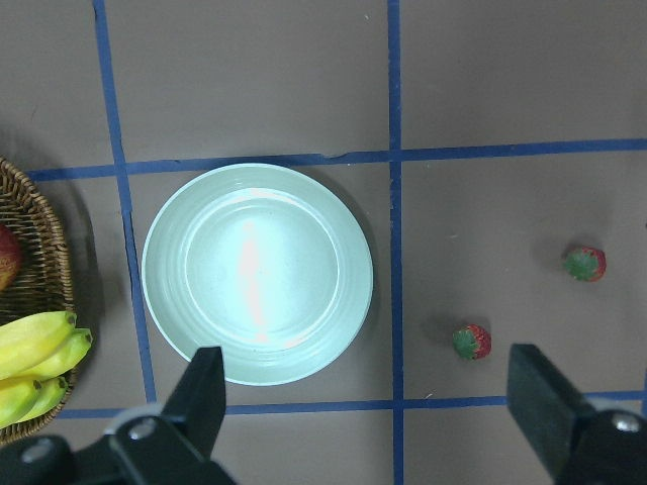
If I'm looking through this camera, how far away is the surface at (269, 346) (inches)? Roughly 17 inches.
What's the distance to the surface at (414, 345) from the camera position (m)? 0.44 meters, roughly.
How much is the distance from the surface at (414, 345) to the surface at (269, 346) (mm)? About 136 millimeters apart.
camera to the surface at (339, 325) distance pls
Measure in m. It's about 0.42 meters away.
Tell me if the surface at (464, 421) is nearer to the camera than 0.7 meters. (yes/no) yes
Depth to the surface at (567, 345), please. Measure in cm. About 44 centimeters from the camera.
